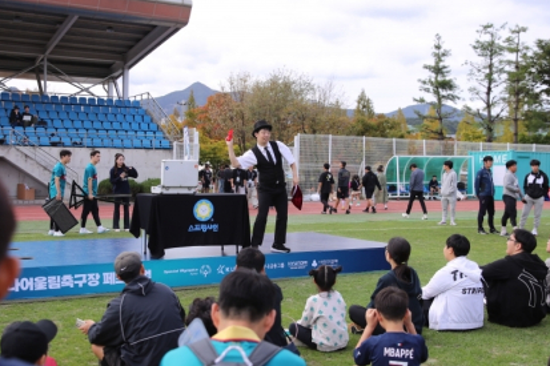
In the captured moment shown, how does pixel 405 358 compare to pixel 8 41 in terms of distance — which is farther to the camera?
pixel 8 41

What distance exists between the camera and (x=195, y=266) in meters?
7.94

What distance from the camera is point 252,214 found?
20286 millimetres

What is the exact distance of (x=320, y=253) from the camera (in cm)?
875

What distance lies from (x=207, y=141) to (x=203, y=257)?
3753 cm

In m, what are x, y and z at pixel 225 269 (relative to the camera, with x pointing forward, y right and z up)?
(8.14, -0.70, -1.22)

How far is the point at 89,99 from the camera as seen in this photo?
101 feet

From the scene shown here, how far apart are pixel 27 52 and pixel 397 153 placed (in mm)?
20428

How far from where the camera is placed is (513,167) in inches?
533

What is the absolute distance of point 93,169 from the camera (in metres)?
12.5

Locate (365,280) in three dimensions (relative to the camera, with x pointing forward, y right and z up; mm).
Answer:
(8625, 1348, -1450)

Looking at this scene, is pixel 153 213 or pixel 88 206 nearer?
pixel 153 213

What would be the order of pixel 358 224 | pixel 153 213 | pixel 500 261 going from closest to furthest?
1. pixel 500 261
2. pixel 153 213
3. pixel 358 224

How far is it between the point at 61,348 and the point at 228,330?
375 centimetres

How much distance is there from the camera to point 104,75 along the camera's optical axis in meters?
34.4

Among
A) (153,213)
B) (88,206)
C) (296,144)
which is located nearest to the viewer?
(153,213)

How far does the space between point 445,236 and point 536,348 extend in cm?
852

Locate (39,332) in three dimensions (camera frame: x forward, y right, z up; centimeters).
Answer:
(319, -132, -84)

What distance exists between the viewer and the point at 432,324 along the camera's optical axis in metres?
6.14

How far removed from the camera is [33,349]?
123 inches

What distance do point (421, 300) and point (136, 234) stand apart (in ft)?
14.5

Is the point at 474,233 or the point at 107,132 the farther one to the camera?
the point at 107,132

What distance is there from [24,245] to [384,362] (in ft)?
24.3
